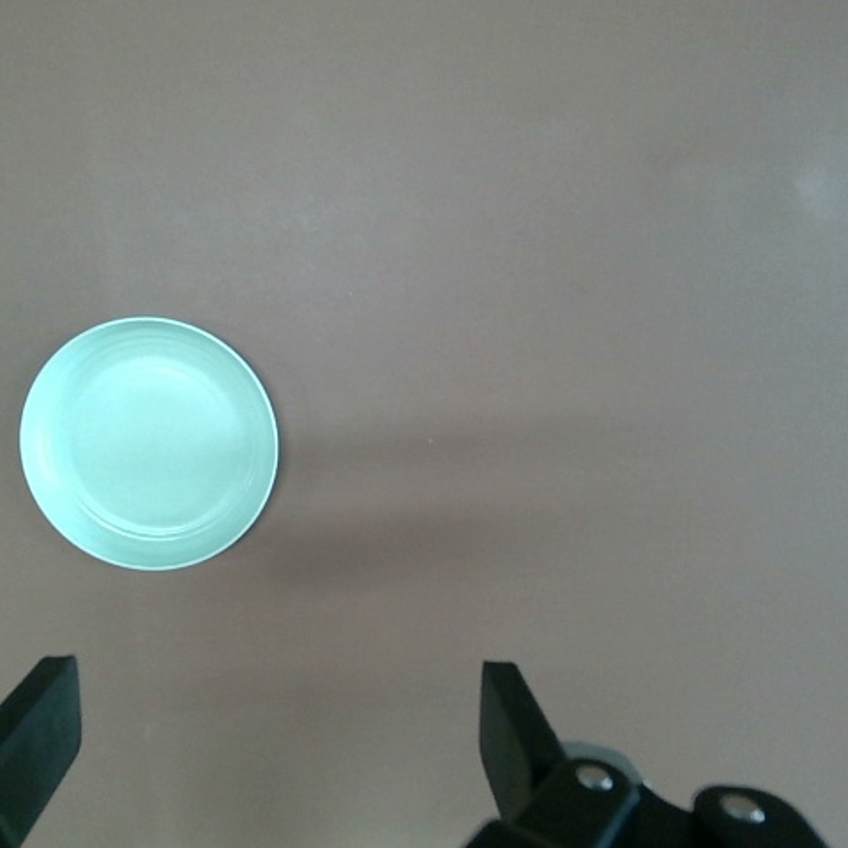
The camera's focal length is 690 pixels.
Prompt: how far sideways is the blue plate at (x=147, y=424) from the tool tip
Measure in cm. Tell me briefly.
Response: 13.2 centimetres to the left or so.

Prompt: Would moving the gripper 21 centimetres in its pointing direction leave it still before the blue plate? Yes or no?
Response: yes

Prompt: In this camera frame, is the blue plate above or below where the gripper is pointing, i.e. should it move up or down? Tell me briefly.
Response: In the picture, up.

